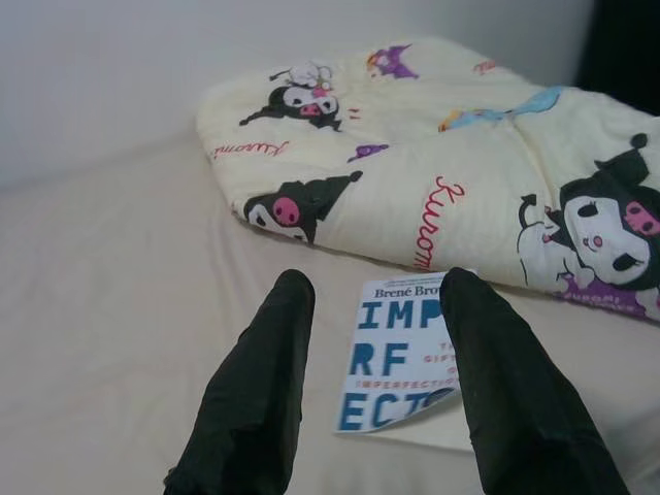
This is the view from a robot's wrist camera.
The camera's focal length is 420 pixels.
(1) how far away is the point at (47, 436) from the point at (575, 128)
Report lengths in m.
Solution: ~0.738 metres
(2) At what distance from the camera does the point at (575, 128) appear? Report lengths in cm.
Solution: ~55.5 centimetres
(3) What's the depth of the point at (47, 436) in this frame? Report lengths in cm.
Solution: ~46.6 centimetres
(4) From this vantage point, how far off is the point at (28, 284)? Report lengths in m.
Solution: ~0.661 metres
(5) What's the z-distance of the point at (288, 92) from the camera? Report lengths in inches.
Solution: ~34.6 inches
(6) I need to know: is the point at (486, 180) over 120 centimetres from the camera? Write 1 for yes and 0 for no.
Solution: 0
